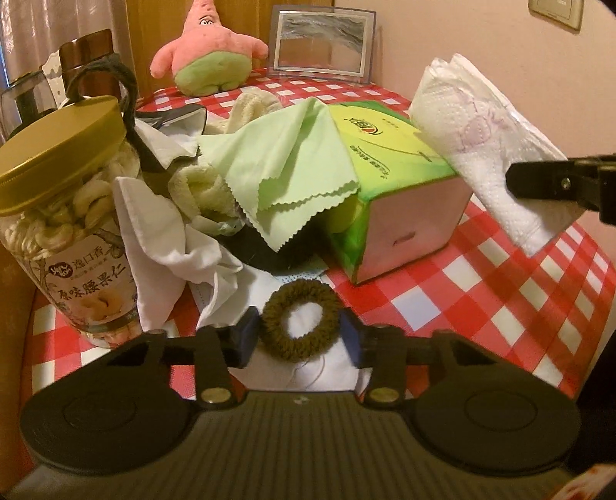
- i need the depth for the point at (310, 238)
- 21.4 centimeters.
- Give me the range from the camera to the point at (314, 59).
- 50.7 centimeters.
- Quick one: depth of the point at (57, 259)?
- 10.0 centimeters.
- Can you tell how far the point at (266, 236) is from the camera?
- 17.2 centimeters.
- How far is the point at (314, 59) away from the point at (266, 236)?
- 50.6 centimeters.
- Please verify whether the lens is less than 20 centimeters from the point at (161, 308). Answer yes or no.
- Yes.
